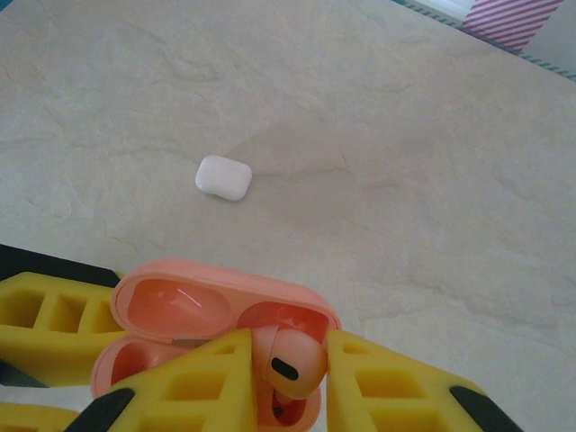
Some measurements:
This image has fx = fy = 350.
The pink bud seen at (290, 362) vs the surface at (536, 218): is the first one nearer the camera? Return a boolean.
true
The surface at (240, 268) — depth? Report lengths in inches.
14.9 in
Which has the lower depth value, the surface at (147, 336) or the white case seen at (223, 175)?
the surface at (147, 336)
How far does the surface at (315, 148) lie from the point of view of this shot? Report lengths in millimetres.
422 mm
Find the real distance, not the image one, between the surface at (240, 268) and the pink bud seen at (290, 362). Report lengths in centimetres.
29.9 cm
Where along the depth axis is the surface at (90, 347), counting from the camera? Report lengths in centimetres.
9.5 cm
